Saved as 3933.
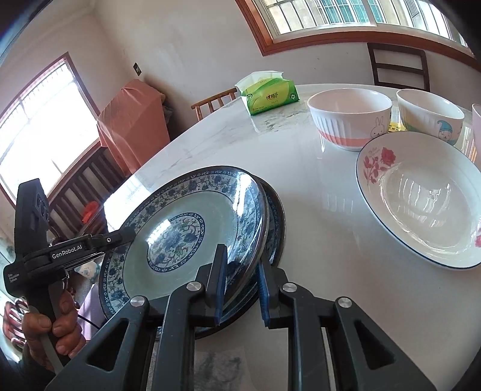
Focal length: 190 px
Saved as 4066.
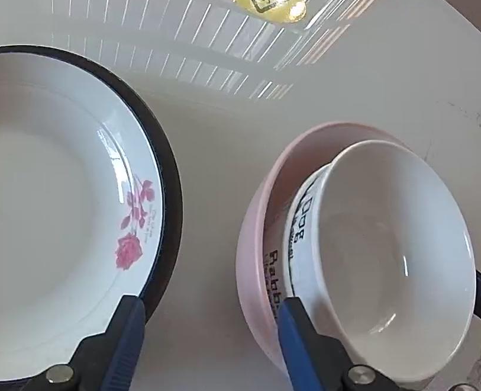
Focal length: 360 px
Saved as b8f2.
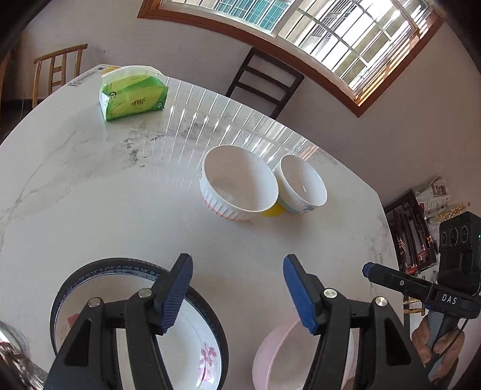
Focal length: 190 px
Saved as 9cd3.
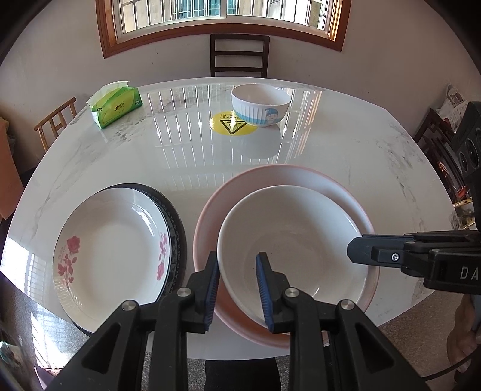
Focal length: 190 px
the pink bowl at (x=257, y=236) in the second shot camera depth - 14.4cm
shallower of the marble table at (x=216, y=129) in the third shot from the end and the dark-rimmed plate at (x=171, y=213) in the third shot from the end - the dark-rimmed plate
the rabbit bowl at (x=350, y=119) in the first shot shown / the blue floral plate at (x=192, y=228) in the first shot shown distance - 20.4cm
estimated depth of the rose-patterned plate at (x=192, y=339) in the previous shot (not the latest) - 15.7cm
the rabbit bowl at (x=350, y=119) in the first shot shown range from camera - 15.3cm
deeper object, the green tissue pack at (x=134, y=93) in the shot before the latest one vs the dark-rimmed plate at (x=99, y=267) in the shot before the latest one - the green tissue pack
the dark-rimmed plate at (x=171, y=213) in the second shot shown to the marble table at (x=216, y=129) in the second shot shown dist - 9.4cm
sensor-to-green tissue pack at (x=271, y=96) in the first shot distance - 39.2cm
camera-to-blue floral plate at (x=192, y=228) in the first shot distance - 18.8cm
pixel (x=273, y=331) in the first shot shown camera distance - 10.7cm
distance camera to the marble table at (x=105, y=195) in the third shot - 21.1cm
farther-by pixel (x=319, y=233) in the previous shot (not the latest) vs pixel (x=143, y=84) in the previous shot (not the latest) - 10.0cm
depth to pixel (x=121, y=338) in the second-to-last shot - 13.0cm
